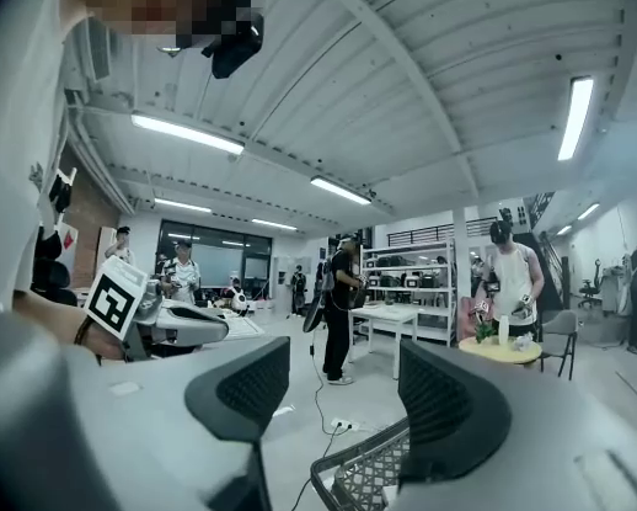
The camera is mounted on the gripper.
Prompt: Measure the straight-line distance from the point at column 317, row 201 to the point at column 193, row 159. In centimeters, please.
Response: My estimate is 242.0 cm.

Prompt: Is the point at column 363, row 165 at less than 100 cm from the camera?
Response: no

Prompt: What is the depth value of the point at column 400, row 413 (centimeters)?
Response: I'd estimate 123.0 cm.

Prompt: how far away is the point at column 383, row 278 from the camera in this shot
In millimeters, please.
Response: It's roughly 3687 mm from the lens.

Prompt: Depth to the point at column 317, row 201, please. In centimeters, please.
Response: Around 386.8 cm.

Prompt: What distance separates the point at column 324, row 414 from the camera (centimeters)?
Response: The point at column 324, row 414 sits about 134.2 cm away.

